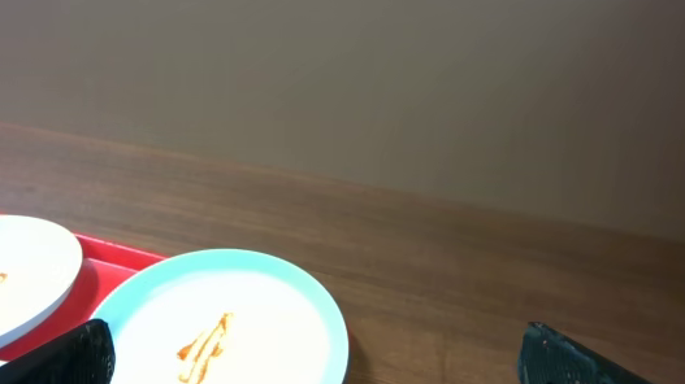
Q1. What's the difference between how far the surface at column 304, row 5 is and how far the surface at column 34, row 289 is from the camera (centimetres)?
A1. 21.1 cm

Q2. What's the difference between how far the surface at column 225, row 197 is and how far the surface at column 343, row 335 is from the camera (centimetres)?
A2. 22.9 cm

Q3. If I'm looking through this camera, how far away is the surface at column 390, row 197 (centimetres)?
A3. 61.3 cm

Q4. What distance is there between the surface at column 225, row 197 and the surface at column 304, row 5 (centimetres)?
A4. 27.0 cm

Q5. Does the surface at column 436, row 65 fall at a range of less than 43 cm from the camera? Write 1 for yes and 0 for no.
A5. 0

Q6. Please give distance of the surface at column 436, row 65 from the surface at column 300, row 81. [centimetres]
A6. 18.2 cm

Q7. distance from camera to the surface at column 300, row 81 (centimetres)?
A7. 58.2 cm

